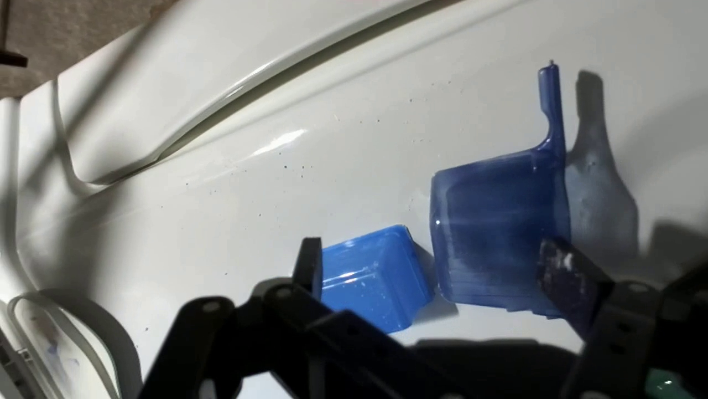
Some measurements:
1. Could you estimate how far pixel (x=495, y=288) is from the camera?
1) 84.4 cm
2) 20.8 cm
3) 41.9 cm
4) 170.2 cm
2
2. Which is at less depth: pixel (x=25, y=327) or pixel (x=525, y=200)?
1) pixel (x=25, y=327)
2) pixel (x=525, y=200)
2
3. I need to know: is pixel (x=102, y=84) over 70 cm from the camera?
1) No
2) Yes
1
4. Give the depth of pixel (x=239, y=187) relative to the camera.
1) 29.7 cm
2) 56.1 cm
1
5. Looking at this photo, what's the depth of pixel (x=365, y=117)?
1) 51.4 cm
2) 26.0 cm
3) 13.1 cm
2
